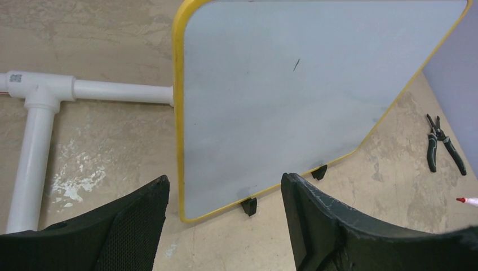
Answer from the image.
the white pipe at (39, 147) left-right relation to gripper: left
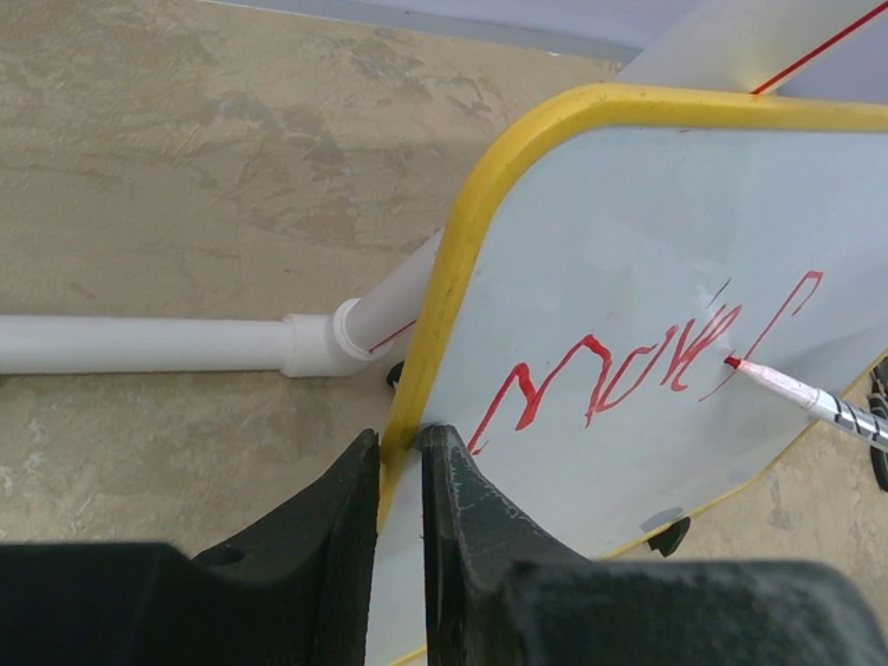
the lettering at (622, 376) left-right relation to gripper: right
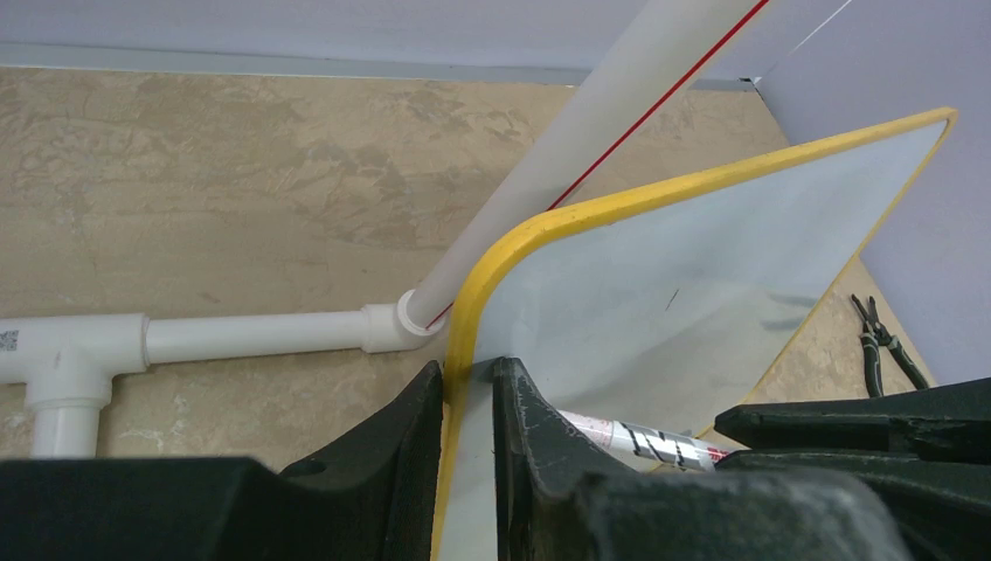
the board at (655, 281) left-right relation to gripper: right
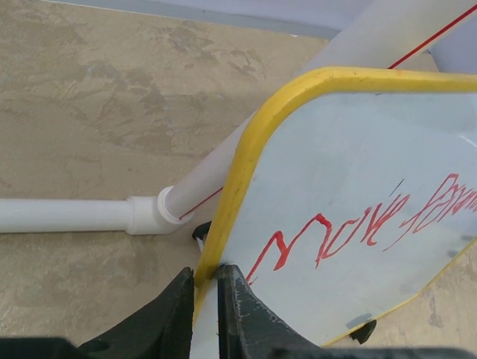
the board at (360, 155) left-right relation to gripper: right
